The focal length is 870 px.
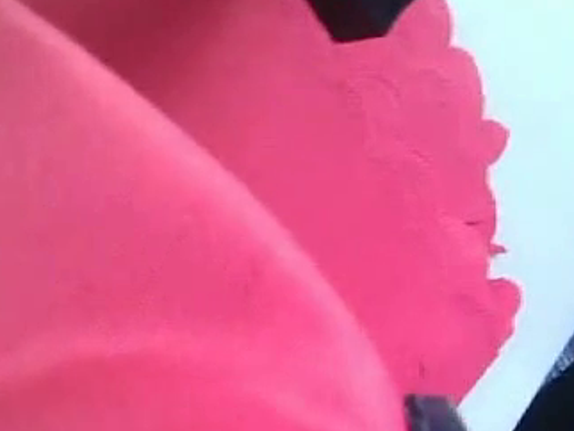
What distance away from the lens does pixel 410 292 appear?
365 millimetres

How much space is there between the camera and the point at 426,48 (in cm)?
37.2

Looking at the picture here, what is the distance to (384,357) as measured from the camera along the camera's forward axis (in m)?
0.36

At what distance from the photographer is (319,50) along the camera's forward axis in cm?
34.0

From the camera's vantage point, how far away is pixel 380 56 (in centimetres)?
35.7

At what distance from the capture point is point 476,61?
391 millimetres

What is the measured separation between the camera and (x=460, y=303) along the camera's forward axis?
37.9cm

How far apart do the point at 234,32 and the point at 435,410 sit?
9.18 inches

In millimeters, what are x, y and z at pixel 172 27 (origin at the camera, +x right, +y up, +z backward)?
(-39, 64, -308)

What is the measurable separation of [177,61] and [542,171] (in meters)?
0.20

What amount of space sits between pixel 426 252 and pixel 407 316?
0.096 feet

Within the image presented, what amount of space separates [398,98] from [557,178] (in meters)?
0.11

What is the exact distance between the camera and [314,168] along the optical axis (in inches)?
13.40

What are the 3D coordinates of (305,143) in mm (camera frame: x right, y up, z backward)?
(7, 28, -338)

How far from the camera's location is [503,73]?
401mm

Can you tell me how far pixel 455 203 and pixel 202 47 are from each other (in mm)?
136

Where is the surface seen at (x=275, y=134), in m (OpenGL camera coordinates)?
(-0.004, 0.030, -0.330)
